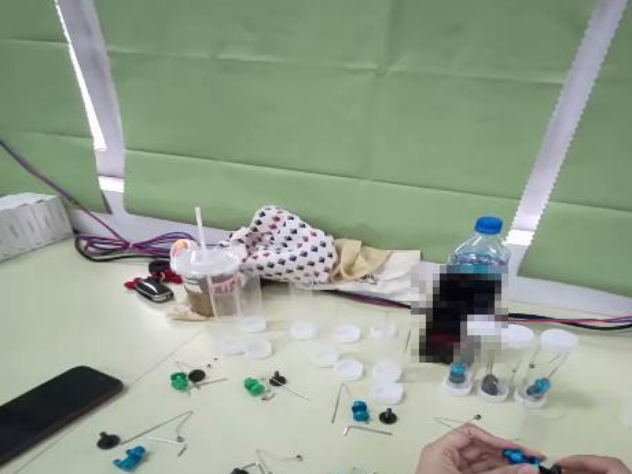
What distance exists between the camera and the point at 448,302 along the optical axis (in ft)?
1.649

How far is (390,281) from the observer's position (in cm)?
71.2

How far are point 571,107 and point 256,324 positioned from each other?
0.563 m

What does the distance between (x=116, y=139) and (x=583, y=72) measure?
788 mm

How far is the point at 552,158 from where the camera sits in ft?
1.966

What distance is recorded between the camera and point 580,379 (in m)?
0.484

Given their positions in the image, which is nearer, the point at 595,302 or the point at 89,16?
the point at 595,302

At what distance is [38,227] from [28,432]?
2.044 ft

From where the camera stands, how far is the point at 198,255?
0.651 m

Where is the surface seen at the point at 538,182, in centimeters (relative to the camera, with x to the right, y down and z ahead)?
(31.6, -9.8, 61.4)

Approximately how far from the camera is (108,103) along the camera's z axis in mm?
887

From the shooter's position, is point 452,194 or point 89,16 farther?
point 89,16

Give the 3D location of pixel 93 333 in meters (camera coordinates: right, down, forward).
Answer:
(-0.304, 0.181, 0.616)

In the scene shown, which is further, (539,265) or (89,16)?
(89,16)

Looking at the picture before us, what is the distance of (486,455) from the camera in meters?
0.320

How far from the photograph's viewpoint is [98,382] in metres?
0.500

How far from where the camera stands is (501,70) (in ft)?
1.953

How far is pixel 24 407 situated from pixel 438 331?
0.471 m

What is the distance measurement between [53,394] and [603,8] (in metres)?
0.830

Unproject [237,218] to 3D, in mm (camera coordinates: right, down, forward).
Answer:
(-137, -36, 835)

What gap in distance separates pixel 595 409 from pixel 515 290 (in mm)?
272
